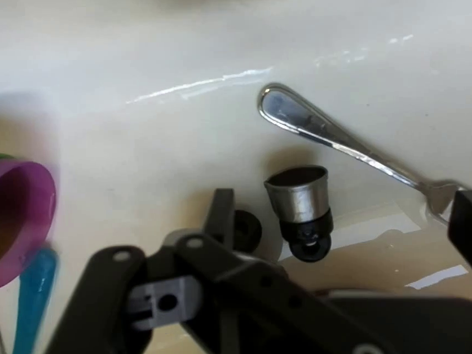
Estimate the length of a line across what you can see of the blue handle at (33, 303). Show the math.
Physical size ≈ 2.1 cm
Edge pixels: (17, 298), (46, 307)
Size in the image = sqrt((46 - 17)^2 + (307 - 298)^2) = 30 px
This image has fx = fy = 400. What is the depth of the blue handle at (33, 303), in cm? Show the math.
Distance from the camera = focal length * physical size / size in the image = 400 * 2.1 / 30 = 28.0 cm
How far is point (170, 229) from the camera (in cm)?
28.8
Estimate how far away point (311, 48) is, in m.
0.266
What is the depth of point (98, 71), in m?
0.264
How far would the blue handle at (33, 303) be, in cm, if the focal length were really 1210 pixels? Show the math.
Distance from the camera = focal length * physical size / size in the image = 1210 * 2.1 / 30 = 84.7 cm
